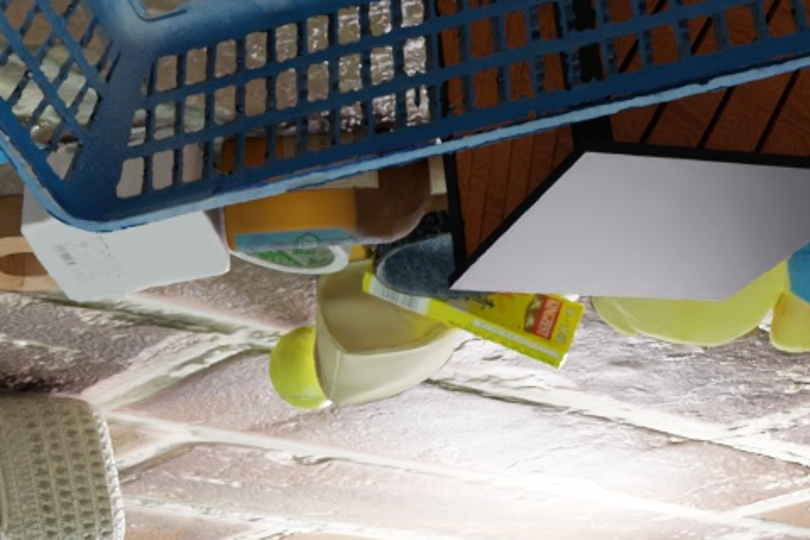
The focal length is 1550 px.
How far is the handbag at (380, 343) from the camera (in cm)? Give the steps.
Opposite edges: (314, 336), (466, 336)
Actual span ≈ 11.1 cm
Span in the image = 466 - 314 = 152 px
Distance from the camera = focal length * actual span / span in the image = 1550 * 11.1 / 152 = 113.2 cm
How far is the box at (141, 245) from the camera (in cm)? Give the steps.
Opposite edges: (24, 237), (230, 259)
Actual span ≈ 12.5 cm
Span in the image = sqrt((230 - 24)^2 + (259 - 237)^2) = 207 px
Distance from the camera = focal length * actual span / span in the image = 1550 * 12.5 / 207 = 93.6 cm
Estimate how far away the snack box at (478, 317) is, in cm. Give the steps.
Opposite edges: (375, 261), (574, 338)
Actual span ≈ 14.5 cm
Span in the image = sqrt((574 - 375)^2 + (338 - 261)^2) = 213 px
Distance from the camera = focal length * actual span / span in the image = 1550 * 14.5 / 213 = 105.5 cm
